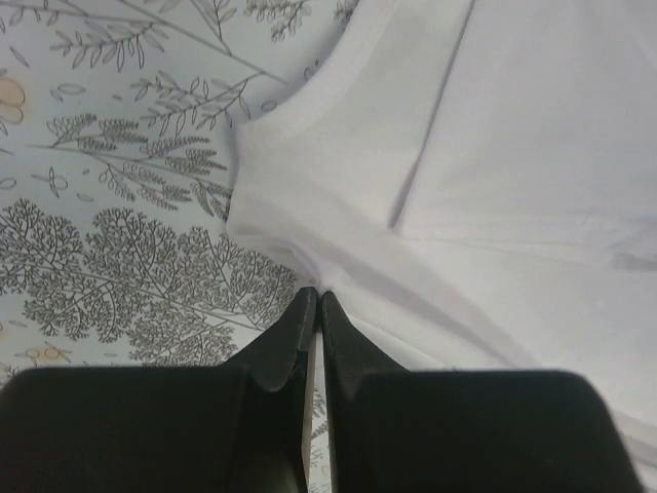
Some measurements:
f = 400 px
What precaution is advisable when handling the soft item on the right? Keep it clean and avoid snagging it
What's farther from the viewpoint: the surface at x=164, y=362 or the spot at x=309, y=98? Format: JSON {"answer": "surface at x=164, y=362"}
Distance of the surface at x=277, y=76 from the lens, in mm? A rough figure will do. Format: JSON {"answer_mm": 161}
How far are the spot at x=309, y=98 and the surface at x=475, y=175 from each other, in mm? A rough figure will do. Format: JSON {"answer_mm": 87}
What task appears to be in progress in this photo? Manipulating or folding a white garment
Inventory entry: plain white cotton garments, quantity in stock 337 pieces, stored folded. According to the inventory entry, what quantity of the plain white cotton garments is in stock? 337 pieces
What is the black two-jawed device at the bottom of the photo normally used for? It is normally used for grasping and holding objects.
